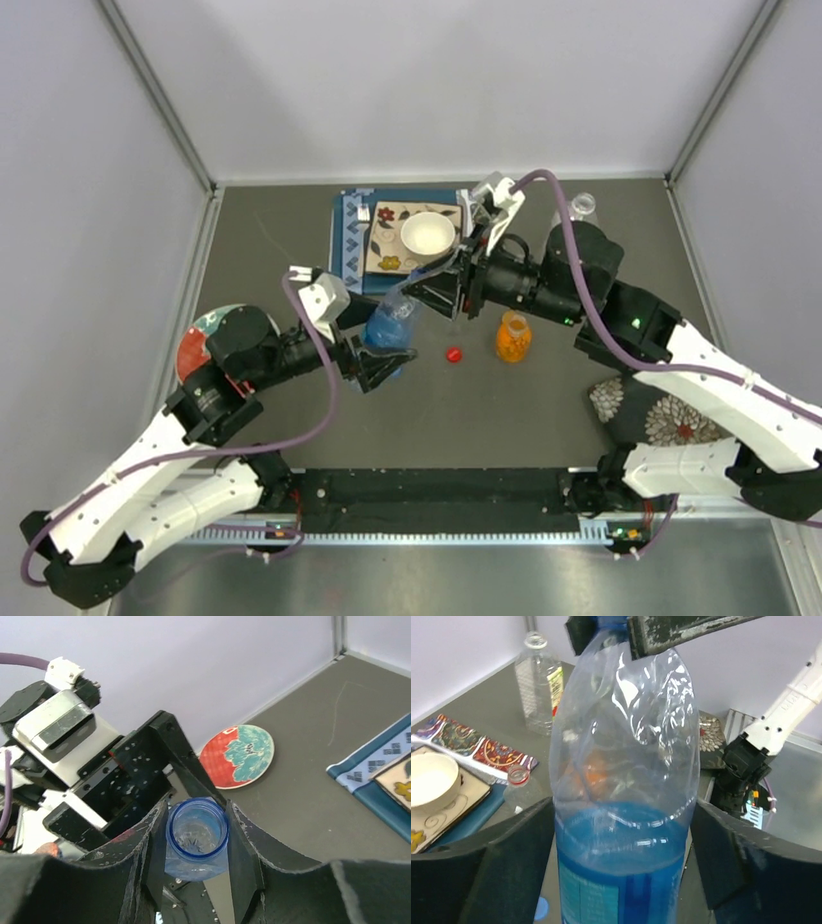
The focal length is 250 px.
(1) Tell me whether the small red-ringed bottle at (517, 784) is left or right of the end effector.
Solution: left
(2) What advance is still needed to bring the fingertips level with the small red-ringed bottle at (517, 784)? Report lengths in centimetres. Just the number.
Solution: 14.0
